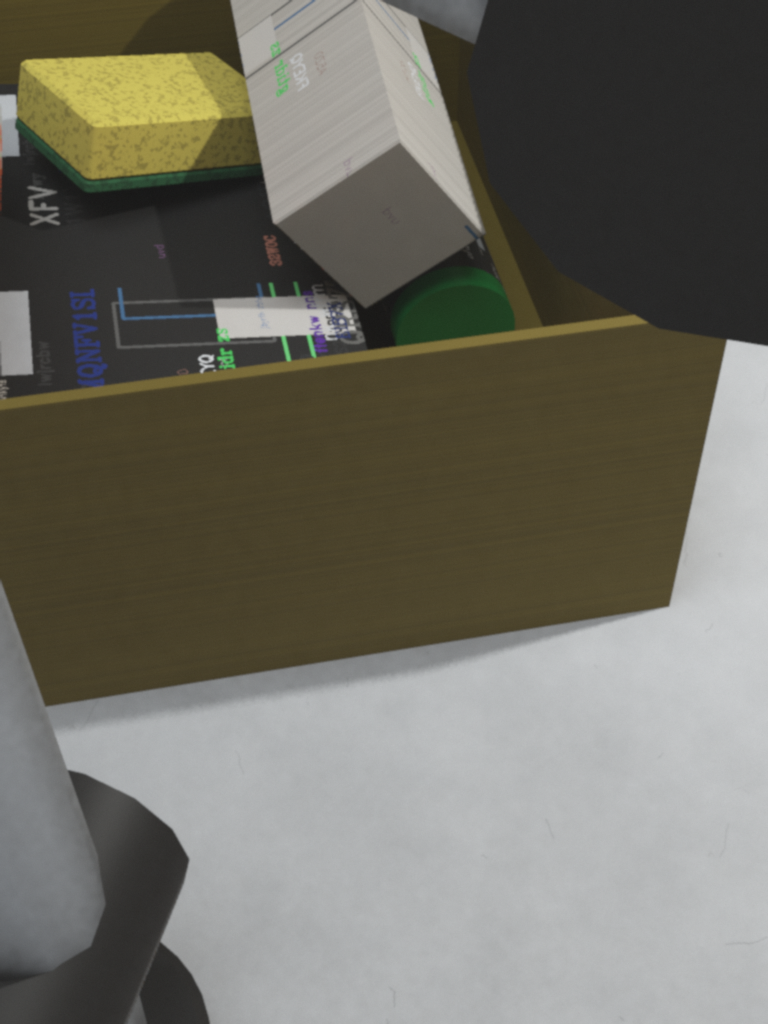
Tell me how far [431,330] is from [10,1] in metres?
0.306

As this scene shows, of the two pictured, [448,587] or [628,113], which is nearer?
[628,113]

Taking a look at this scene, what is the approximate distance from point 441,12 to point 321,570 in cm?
42.0

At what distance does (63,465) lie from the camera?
539 mm

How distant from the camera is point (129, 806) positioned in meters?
0.446

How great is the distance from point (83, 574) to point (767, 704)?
290 millimetres

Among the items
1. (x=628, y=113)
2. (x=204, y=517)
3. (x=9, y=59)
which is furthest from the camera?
(x=9, y=59)

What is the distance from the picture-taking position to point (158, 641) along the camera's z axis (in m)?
0.620

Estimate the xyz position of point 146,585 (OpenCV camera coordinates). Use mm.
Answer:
(-94, 29, 594)

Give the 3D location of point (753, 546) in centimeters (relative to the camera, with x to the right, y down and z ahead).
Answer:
(17.1, 1.6, 69.8)

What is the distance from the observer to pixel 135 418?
52.9cm

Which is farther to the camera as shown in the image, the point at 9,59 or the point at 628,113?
the point at 9,59

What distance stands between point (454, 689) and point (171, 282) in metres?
0.241

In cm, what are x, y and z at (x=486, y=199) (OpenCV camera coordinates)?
(6.0, -18.2, 87.8)

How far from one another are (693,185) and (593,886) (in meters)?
0.428

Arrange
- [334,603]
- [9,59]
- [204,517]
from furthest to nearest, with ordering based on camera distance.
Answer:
1. [9,59]
2. [334,603]
3. [204,517]

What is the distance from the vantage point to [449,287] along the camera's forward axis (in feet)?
2.385

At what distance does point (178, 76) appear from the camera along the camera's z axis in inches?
30.18

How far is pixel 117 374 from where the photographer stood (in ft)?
2.203

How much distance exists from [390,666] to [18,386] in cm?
20.3

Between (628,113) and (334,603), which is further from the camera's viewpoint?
(334,603)

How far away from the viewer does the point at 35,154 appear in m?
0.783

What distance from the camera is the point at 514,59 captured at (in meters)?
0.190
